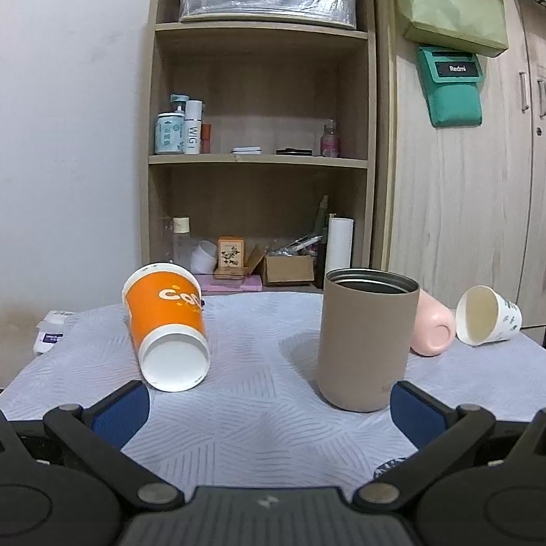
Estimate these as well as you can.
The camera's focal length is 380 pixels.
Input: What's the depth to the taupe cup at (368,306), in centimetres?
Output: Roughly 26.2 centimetres.
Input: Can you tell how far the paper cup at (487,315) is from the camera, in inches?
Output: 15.9 inches.
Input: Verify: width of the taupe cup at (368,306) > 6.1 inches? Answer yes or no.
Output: No.
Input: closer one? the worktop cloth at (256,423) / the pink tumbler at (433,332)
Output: The worktop cloth sits closer.
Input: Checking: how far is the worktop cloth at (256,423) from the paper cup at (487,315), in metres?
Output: Close to 0.313 metres.
